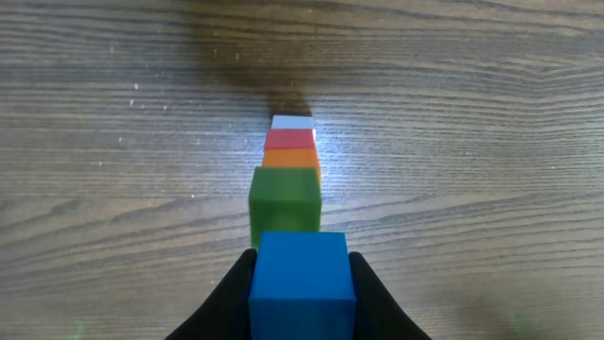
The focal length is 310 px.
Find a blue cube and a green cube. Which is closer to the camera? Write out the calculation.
Blue cube: at (303, 297), depth ≈ 7.2 cm
Green cube: at (286, 189), depth ≈ 12.0 cm
Depths: 7.2 < 12.0
Closer: blue cube
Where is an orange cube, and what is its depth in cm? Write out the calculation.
Location: (279, 157)
Endpoints: (265, 151), (319, 164)
Size in the image = √((319 - 265)² + (164 - 151)²) = 56 px
Physical size ≈ 2.6 cm
Depth = focal length · physical size / size in the image = 310 · 2.6 / 56 = 14.4 cm
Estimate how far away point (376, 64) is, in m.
0.189
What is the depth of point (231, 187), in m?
0.221
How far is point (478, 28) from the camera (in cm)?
18.2
